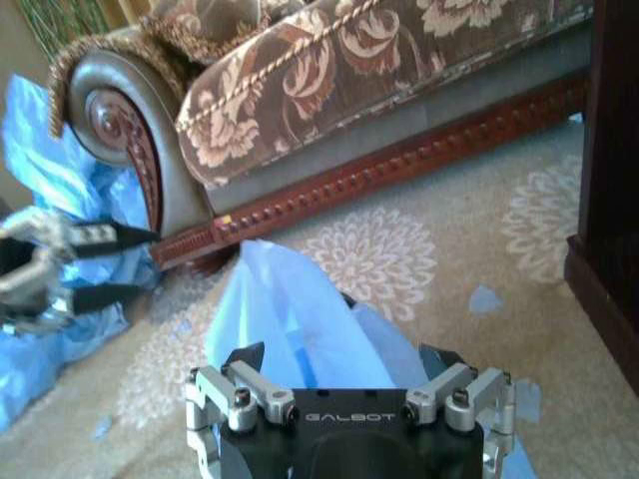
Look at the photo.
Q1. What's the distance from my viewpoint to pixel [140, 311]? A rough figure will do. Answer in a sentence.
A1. It's about 116 cm away.

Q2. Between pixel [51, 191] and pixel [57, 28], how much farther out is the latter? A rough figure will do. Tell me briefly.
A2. 80 cm.

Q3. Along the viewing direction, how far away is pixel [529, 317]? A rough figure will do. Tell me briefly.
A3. Around 61 cm.

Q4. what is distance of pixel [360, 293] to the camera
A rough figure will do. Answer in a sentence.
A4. It's 81 cm away.

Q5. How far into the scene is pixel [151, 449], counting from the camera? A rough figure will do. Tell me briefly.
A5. 74 cm, roughly.

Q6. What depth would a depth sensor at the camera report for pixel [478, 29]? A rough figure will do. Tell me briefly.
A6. Close to 68 cm.

